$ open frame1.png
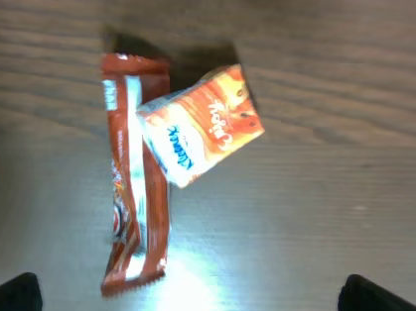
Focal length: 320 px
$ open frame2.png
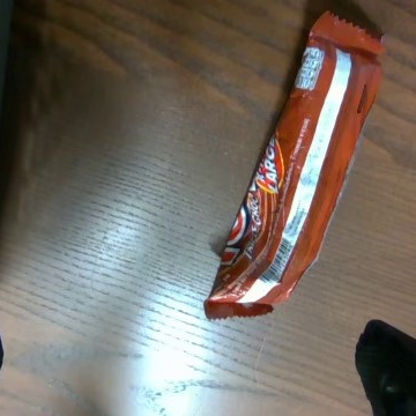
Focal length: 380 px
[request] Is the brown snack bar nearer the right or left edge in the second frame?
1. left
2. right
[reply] 2.
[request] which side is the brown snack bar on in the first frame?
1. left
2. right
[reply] 1.
